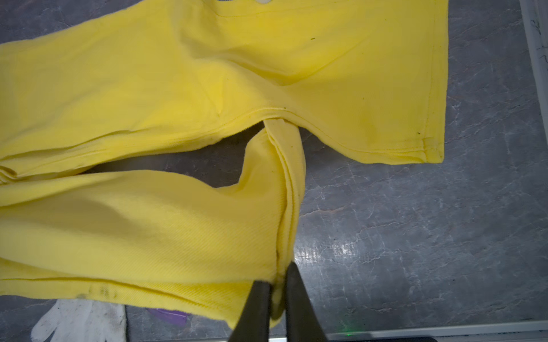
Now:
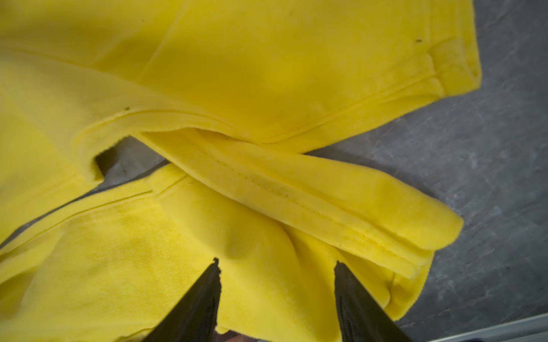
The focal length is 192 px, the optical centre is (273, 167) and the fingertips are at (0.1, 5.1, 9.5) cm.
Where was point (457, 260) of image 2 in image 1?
[424, 266]
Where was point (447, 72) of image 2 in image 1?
[429, 151]
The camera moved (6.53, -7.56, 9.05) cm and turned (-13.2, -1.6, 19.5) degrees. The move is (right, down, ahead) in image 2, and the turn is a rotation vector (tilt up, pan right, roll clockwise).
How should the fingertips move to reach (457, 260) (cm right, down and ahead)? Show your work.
Match in image 1: (424, 266)
Lens distortion: small
With the camera's turn undone = (424, 266) rotated by (13.2, 1.6, -19.5) degrees = (440, 164)
Shift in y = 164 − 260 = -96 px
Pixels from centre = 164 − 167 = -3 px
Depth = (focal length × move down − pixels from centre × move ahead) / shift = (192 × (-7.56) − (-3) × 9.05) / (-96) = (-1451.52 − (-27.15)) / (-96) = -1424.37 / (-96) = 14.8 cm
Right of the camera ≈ 14.1 cm
Down from the camera ≈ 6.7 cm
From the fingertips = (right, down, depth) − fingertips = (14.1, 6.7, 14.8) − (0.1, 5.1, 9.5) = (14.0, 1.6, 5.3) cm
Would closing now pinch that exact spot? no
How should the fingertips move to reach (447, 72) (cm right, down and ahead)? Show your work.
Match in image 1: (429, 151)
Lens distortion: small, but non-square pixels can throw off triangulation
Estimated depth ≈ 11.0 cm
Right of the camera ≈ 10.0 cm
Down from the camera ≈ -5.1 cm
From the fingertips = (right, down, depth) − fingertips = (10.0, -5.1, 11.0) − (0.1, 5.1, 9.5) = (9.9, -10.2, 1.5) cm
Would closing now pinch that exact spot? no
